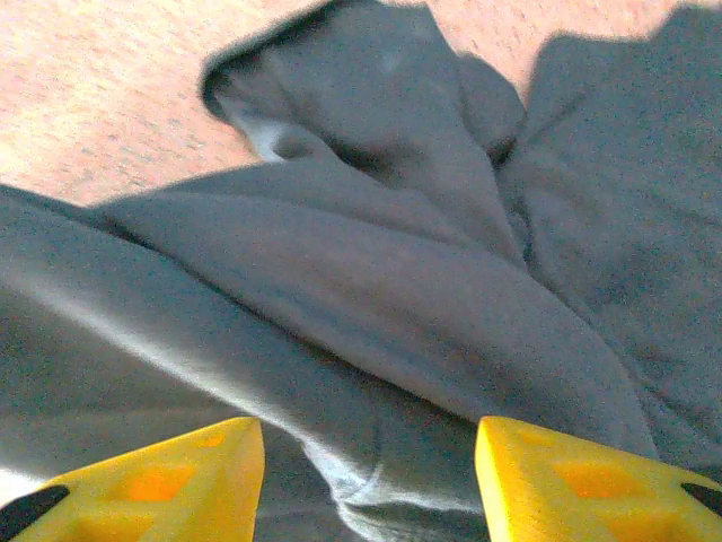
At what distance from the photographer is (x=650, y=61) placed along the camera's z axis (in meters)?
0.219

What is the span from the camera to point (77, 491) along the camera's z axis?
63 mm

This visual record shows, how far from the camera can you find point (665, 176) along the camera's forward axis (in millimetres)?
182

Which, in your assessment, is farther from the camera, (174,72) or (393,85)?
(174,72)

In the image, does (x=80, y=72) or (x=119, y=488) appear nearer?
(x=119, y=488)

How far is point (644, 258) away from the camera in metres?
0.177

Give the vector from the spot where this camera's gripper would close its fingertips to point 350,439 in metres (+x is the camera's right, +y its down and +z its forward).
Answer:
(-0.004, 0.002, 0.006)

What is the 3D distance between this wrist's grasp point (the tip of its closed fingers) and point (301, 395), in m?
0.017

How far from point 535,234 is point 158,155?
218 millimetres

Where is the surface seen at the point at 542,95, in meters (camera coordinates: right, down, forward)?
(0.088, -0.088, 0.215)

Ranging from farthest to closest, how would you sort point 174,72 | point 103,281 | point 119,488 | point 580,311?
point 174,72, point 580,311, point 103,281, point 119,488

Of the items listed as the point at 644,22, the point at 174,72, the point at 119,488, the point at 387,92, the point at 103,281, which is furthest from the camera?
the point at 174,72

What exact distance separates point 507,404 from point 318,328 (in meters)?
0.050

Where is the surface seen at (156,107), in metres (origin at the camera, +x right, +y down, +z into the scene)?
(-0.129, -0.105, 0.274)

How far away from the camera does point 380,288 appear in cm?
10.9

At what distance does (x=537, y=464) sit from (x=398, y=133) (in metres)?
0.140

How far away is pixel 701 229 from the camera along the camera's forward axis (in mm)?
181

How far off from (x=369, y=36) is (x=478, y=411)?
0.677 ft

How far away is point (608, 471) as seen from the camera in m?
0.070

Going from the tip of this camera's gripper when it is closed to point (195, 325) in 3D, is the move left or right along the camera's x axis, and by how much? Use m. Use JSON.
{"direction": "left", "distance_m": 0.038}

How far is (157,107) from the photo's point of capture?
0.273m

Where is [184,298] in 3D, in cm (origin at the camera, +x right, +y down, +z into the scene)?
(-4.0, 0.5, 9.8)

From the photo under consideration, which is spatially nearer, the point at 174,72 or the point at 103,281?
the point at 103,281

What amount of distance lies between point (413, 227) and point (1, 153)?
0.978 ft

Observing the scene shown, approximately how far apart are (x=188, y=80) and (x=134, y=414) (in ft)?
0.744

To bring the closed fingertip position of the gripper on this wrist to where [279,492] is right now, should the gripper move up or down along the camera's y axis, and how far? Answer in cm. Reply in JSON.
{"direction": "down", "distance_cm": 2.9}

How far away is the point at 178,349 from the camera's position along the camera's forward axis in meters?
0.094
